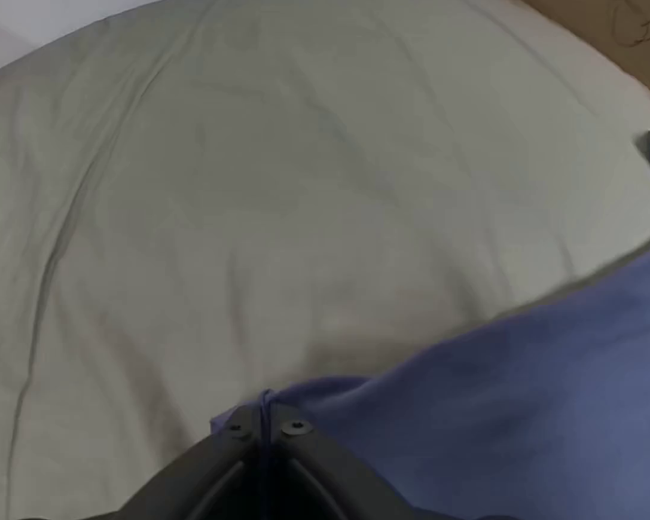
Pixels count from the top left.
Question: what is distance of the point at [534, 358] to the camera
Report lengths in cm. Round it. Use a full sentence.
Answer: In camera coordinates, the point at [534, 358] has a depth of 14 cm.

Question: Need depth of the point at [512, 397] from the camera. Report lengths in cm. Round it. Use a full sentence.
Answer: The camera is separated from the point at [512, 397] by 13 cm.

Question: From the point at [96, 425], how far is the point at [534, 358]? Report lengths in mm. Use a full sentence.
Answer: The estimated distance from the point at [534, 358] to the point at [96, 425] is 206 mm.

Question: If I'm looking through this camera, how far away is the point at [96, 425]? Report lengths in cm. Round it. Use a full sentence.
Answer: The distance between the lens and the point at [96, 425] is 12 cm.

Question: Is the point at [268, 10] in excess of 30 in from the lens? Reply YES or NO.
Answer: NO

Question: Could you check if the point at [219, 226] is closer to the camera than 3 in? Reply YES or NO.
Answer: NO

